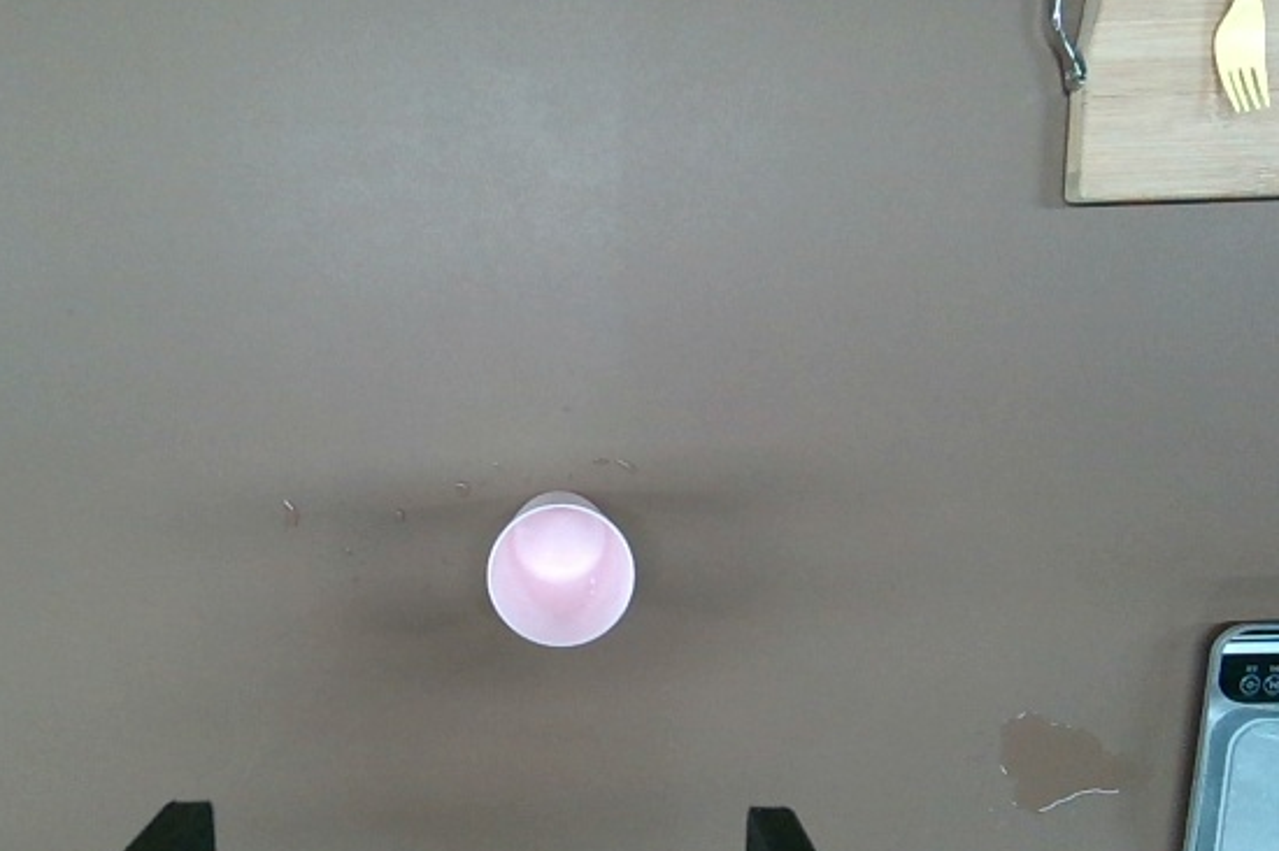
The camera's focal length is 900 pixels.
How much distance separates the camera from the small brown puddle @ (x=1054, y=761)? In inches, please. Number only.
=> 22.9
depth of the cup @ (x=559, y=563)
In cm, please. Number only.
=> 54.7
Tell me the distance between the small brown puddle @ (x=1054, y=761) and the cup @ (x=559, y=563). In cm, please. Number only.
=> 35.1
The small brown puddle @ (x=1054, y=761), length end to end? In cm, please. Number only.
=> 8.0
